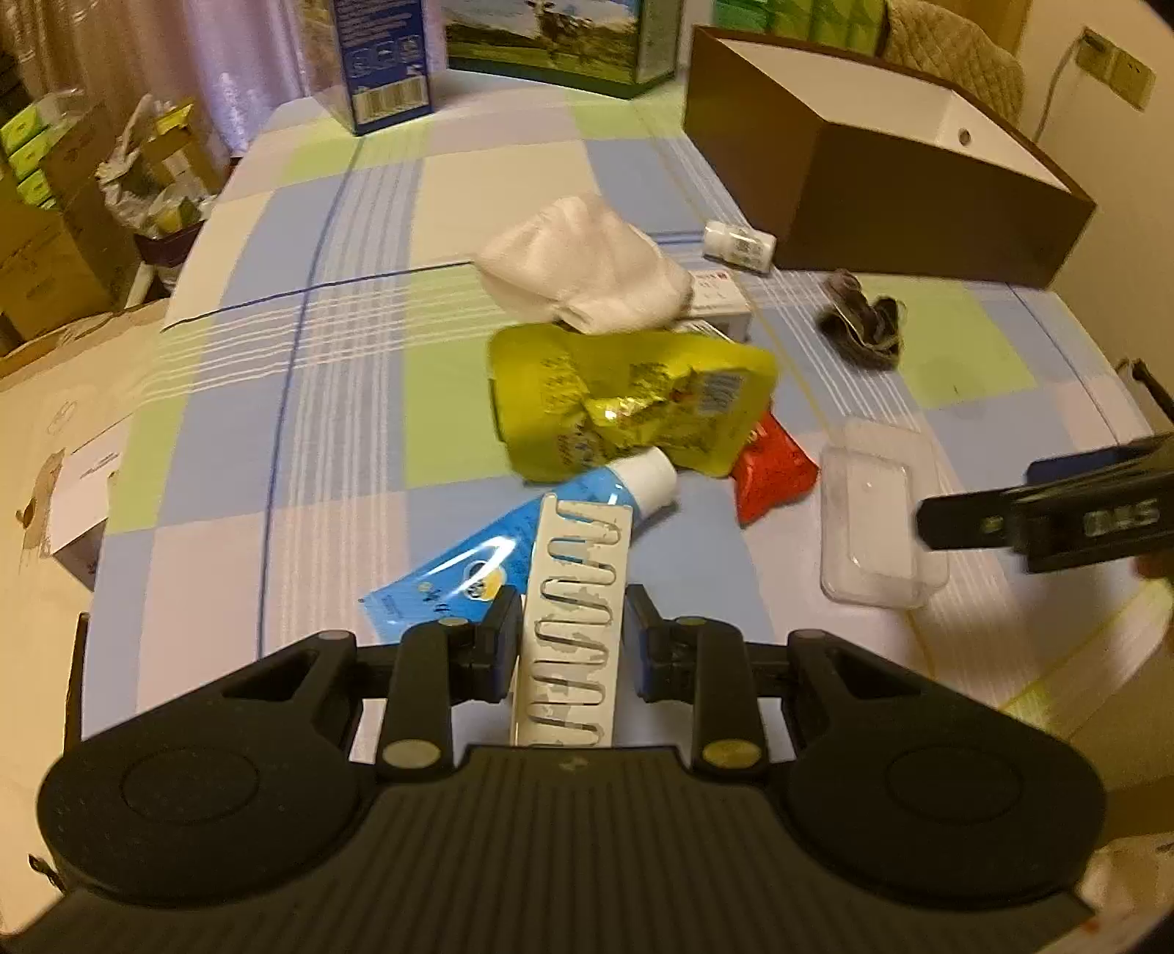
Q: Relative to the camera, what is the 3D location of the blue tube? Give three values in cm along the axes x right, y down, z forward.
A: -4.5, 4.7, 21.8
Q: Give me the signed offset of the small white bottle from the camera along each of the axes x right, y down, z forward, in cm.
A: 11.1, -14.6, 33.4
